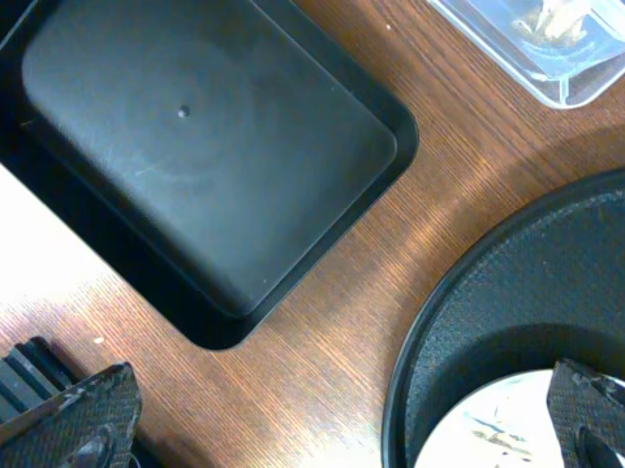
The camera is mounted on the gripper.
Is distance camera to the spot at <167, 109> smaller than 20 cm?
(1) No (2) Yes

(1)

When you look at this picture and think about how far things are from the camera, which would you say is nearer, the spot at <125, 354> or the spot at <469, 64>?
(1) the spot at <469, 64> (2) the spot at <125, 354>

(1)

Checking: how far is the spot at <46, 69> from my camera right now?
(1) 19.6 cm (2) 30.0 cm

(2)

Please report the distance between the lens and the spot at <431, 294>.
(1) 76.4 cm (2) 45.3 cm (3) 26.9 cm (4) 128.8 cm

(3)

